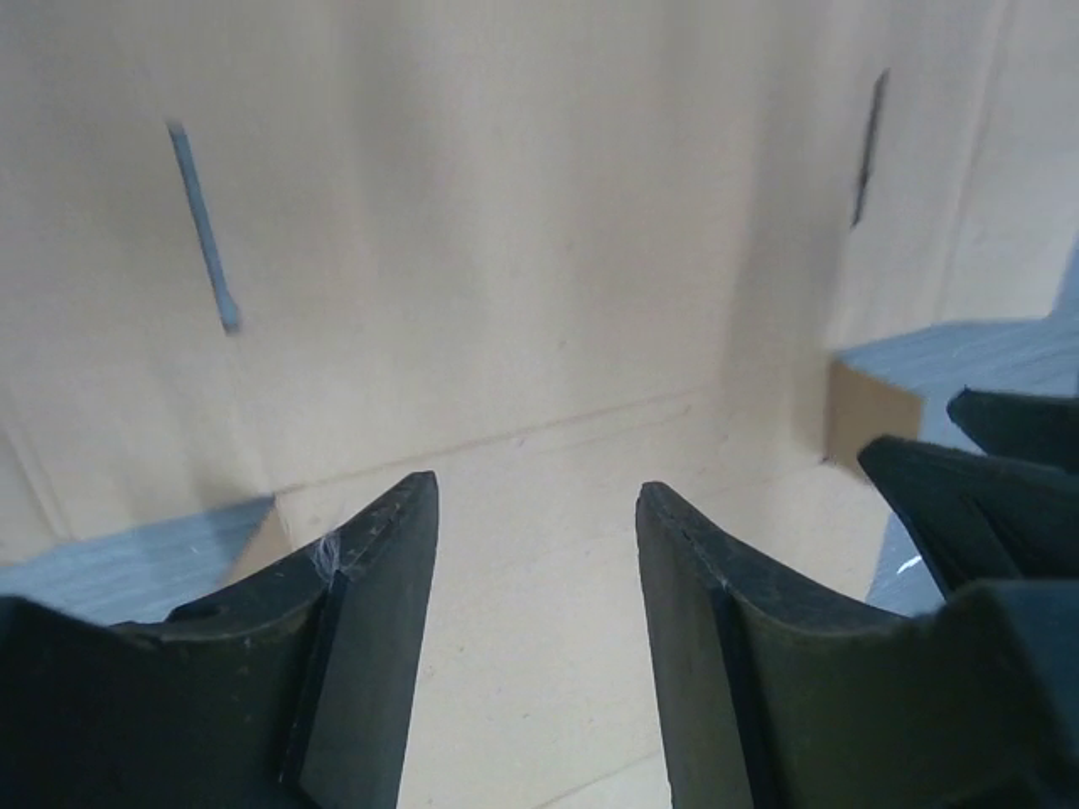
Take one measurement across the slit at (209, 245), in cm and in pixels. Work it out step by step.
Real size ≈ 6.2 cm
Edges: (175, 122), (234, 333)
Apparent size = √((234 - 175)² + (333 - 122)²) = 219 px
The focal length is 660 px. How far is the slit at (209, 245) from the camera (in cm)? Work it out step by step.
Distance = focal length · real size / apparent size = 660 · 6.2 / 219 = 18.7 cm
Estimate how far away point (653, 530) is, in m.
0.125
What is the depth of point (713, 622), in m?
0.082
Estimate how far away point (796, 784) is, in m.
0.064
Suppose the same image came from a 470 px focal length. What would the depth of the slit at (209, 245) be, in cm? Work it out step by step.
Distance = focal length · real size / apparent size = 470 · 6.2 / 219 = 13.3 cm
